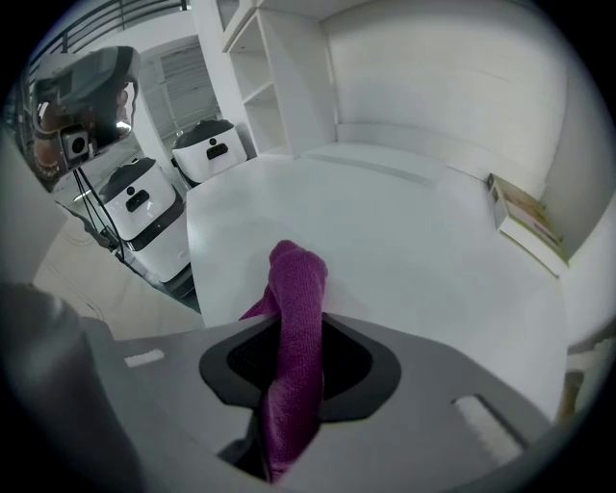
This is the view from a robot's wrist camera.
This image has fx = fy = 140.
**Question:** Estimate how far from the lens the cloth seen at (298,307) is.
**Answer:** About 8.1 cm from the camera.

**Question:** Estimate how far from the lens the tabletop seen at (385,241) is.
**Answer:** About 15.7 cm from the camera.

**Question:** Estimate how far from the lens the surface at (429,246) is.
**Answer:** About 13.9 cm from the camera.

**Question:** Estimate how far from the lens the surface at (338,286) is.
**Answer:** About 13.1 cm from the camera.

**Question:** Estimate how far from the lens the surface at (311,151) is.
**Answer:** About 43.8 cm from the camera.

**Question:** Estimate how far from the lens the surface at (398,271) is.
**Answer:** About 12.9 cm from the camera.

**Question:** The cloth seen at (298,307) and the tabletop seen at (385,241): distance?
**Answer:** roughly 12.9 cm

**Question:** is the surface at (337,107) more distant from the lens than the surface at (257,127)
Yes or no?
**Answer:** no

